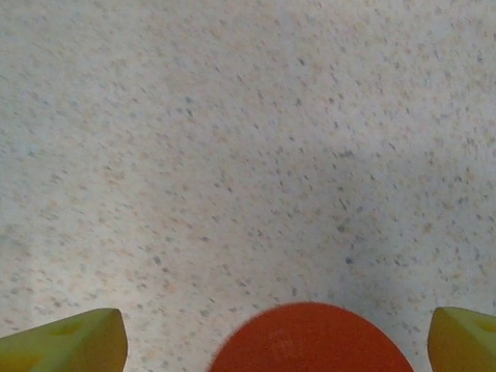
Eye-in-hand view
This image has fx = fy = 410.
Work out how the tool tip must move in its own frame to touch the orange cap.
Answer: 0.006 meters to the right, 0.001 meters down, 0.008 meters back
